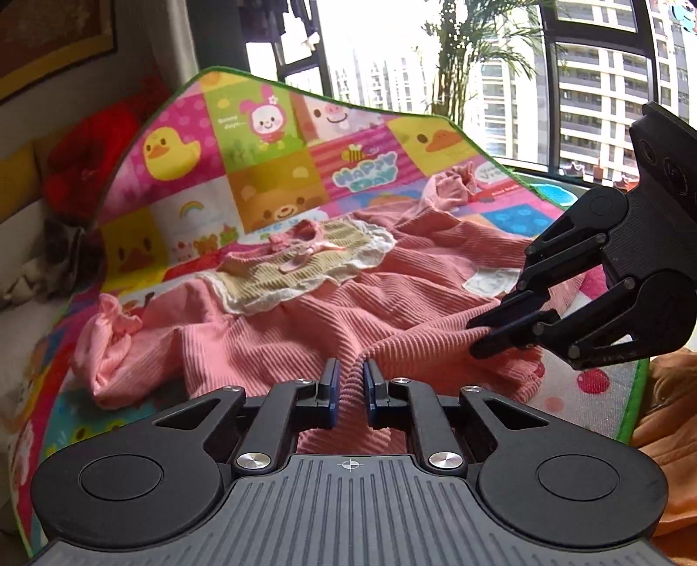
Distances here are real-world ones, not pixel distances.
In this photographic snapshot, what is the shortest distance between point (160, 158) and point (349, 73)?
2513 mm

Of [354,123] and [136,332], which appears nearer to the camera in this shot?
[136,332]

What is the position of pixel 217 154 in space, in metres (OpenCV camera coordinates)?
(-0.272, -0.278, 0.600)

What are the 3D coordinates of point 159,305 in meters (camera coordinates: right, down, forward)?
(-0.214, 0.019, 0.325)

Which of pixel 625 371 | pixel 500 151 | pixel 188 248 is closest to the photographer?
pixel 625 371

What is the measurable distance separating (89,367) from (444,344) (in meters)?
0.31

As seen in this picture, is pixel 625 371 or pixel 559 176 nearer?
pixel 625 371

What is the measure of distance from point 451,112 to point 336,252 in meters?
1.73

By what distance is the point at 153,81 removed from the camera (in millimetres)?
830

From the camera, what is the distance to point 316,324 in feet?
0.84

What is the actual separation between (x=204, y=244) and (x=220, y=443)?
25.73 inches

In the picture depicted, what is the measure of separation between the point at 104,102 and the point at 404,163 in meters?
1.26

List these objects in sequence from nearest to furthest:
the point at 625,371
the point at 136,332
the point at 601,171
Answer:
1. the point at 625,371
2. the point at 136,332
3. the point at 601,171

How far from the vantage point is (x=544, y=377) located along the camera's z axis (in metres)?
0.21

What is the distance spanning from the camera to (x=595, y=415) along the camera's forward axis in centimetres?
16.5

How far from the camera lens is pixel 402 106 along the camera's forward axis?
91.96 inches

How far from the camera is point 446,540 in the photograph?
0.04m

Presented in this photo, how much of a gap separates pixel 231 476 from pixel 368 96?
9.680 ft

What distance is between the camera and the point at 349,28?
83.03 inches

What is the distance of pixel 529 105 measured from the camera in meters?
1.63

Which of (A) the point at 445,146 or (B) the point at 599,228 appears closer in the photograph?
(B) the point at 599,228

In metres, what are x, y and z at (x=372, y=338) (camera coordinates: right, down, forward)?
(0.017, 0.036, 0.238)

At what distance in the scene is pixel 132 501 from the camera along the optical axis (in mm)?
40
